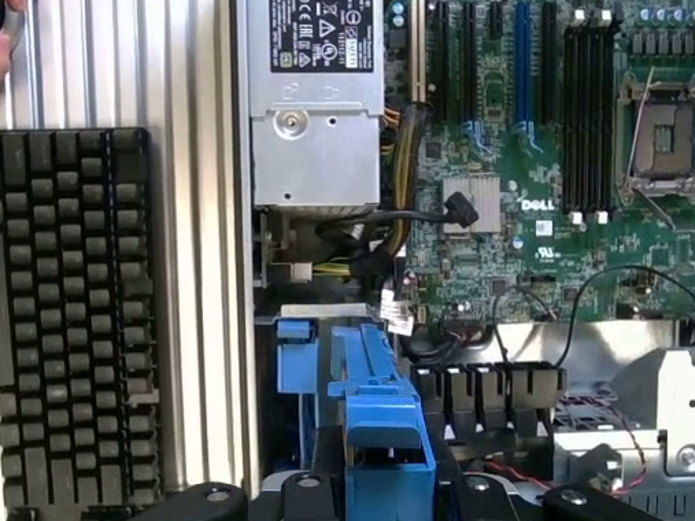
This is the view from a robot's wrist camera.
**Give the range difference of the point at (614, 36) relative to the point at (246, 43). A rough figure will do.**
The depth gap between the point at (246, 43) and the farther point at (614, 36) is 167 millimetres.

**Pick the farther one: the point at (344, 321) or the point at (491, 354).**
Out of the point at (344, 321) and the point at (491, 354), the one further from the camera is the point at (491, 354).

**How much distance separates the camera from the point at (577, 129)? A rough figure will do.**
Seen from the camera, the point at (577, 129) lies at a depth of 428 millimetres.

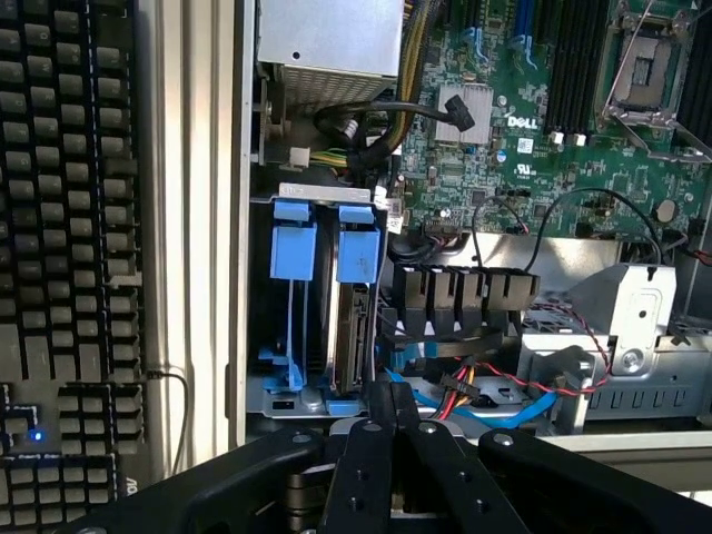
**Give the range difference of the point at (109, 273) relative to the point at (308, 21). A rough figure will do.**
The depth gap between the point at (308, 21) and the farther point at (109, 273) is 137 millimetres.

**Pick the farther one: the point at (308, 23) or the point at (587, 213).**
Out of the point at (308, 23) and the point at (587, 213), the one further from the camera is the point at (587, 213).

**How much distance separates the camera from the point at (342, 238)? A rough figure will do.**
Seen from the camera, the point at (342, 238) lies at a depth of 217 millimetres.

